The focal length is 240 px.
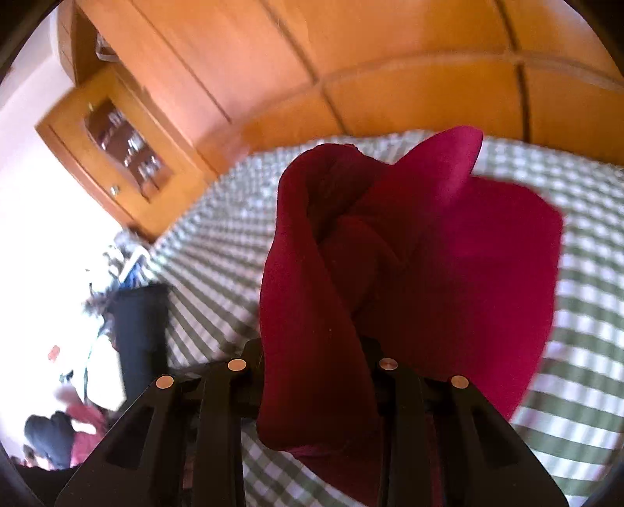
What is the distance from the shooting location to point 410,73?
0.277 metres

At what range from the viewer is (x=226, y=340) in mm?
267

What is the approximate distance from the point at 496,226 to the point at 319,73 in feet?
1.328

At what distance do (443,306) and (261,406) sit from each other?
0.491 feet

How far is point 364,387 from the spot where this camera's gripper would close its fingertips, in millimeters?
63

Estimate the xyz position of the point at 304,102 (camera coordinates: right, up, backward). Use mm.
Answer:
(-20, 341, -446)

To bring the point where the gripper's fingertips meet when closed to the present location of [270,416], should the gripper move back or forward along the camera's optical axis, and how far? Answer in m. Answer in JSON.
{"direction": "back", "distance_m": 0.065}

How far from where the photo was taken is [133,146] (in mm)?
1728

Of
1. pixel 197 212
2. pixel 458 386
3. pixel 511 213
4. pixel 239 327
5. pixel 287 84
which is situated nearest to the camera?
pixel 458 386

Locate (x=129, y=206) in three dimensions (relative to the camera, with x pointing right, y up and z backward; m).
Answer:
(-1.614, 0.455, -1.627)

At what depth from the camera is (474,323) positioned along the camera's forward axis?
0.141 metres

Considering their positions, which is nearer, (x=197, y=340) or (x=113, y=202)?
(x=197, y=340)

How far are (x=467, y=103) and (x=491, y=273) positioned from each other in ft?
0.970

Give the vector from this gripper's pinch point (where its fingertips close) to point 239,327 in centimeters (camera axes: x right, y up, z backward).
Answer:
(-9.4, -4.9, -15.4)

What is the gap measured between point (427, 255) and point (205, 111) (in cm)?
77.9

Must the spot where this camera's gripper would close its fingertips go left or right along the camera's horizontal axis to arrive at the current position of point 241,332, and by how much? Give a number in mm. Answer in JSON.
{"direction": "left", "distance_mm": 88}

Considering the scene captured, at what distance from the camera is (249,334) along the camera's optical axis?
26.8cm

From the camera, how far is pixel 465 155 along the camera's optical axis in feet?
0.603

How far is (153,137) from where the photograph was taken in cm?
180.9

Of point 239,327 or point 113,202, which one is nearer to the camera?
point 239,327

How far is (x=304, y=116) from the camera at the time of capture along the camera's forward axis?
48.3 cm

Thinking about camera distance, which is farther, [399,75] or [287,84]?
[287,84]

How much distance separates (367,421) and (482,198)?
0.246 meters

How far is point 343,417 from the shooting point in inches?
2.54

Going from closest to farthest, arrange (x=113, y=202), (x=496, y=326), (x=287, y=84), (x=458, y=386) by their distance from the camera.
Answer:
1. (x=458, y=386)
2. (x=496, y=326)
3. (x=287, y=84)
4. (x=113, y=202)

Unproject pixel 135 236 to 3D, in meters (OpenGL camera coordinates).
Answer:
(-1.482, 0.184, -1.596)

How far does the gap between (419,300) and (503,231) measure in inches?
4.45
